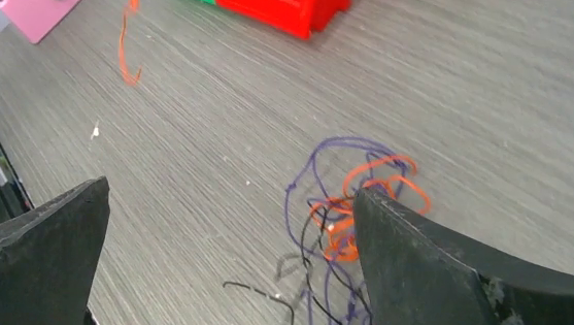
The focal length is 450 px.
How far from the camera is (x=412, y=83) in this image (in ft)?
1.196

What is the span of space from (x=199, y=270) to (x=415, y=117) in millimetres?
207

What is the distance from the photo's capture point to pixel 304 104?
1.275ft

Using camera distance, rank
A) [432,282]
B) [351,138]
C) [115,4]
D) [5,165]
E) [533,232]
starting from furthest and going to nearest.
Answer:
1. [115,4]
2. [5,165]
3. [351,138]
4. [533,232]
5. [432,282]

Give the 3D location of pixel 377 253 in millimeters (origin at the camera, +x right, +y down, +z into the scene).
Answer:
(25, 25, 128)

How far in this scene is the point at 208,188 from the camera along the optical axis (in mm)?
385

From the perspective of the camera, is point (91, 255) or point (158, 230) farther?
point (158, 230)

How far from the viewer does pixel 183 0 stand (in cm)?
50.2

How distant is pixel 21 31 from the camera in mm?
549

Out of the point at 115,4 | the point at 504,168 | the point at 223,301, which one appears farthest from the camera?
the point at 115,4

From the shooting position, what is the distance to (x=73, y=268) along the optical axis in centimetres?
11.5

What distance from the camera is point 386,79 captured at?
37.4 centimetres

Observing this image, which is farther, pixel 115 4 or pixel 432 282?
pixel 115 4

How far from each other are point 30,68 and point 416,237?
0.595 metres

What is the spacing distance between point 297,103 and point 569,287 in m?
0.332

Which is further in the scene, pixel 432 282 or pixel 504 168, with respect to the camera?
pixel 504 168

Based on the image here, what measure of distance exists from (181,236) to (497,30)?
0.302 m

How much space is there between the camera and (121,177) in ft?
1.380

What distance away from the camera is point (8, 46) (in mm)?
590

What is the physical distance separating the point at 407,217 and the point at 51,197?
16.82 inches

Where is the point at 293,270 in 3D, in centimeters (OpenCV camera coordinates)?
(0.3, 7.9, 33.1)

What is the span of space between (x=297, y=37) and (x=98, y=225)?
1.076ft

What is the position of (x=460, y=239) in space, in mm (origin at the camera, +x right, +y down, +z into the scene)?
(37, 17, 102)
